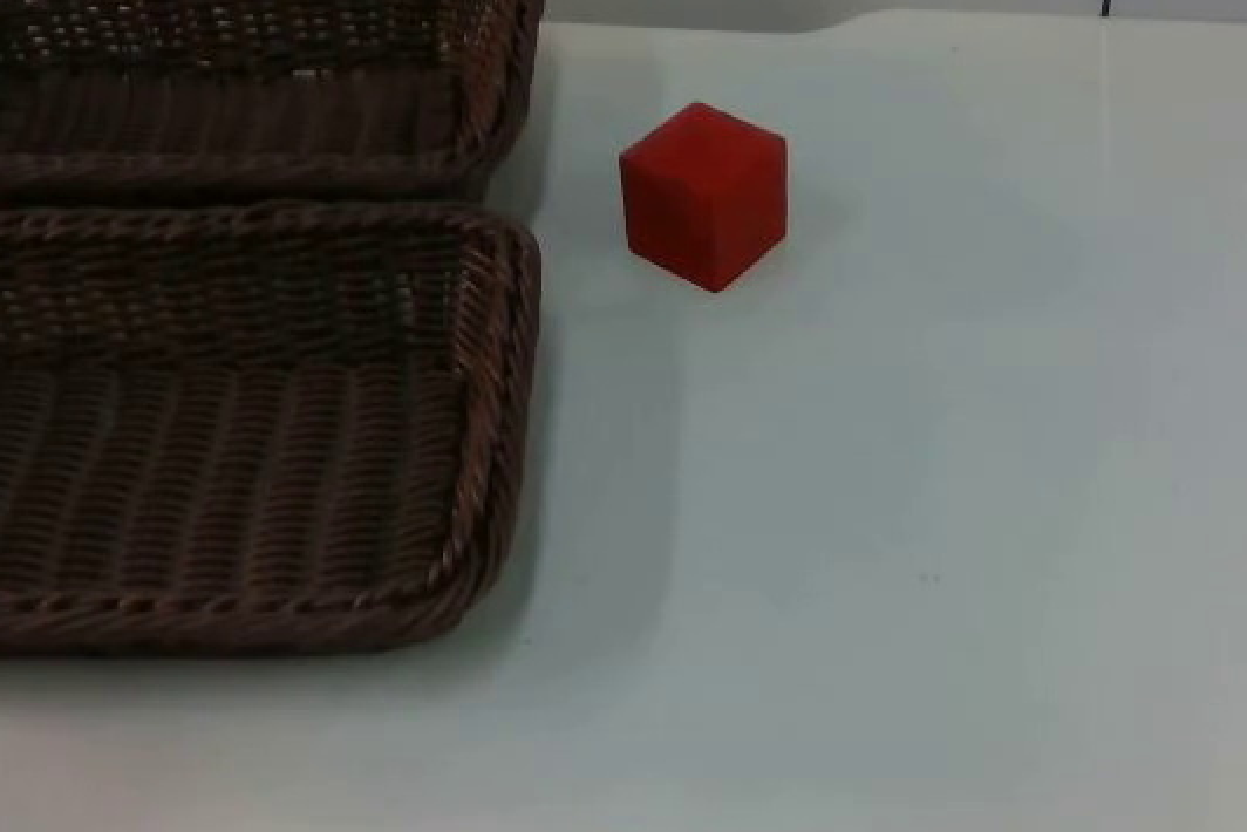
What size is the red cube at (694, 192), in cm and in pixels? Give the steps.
Actual size ≈ 7.7 cm
Endpoints: (622, 162), (786, 230)
Apparent size = √((786 − 622)² + (230 − 162)²) = 178 px
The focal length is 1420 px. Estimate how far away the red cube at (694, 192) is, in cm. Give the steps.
Depth = focal length × actual size ÷ apparent size = 1420 × 7.7 ÷ 178 = 61.4 cm
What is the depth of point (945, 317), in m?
0.579
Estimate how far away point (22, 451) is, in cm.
52.5
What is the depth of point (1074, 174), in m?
0.639
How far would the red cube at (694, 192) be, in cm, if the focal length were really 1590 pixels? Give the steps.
Depth = focal length × actual size ÷ apparent size = 1590 × 7.7 ÷ 178 = 68.8 cm
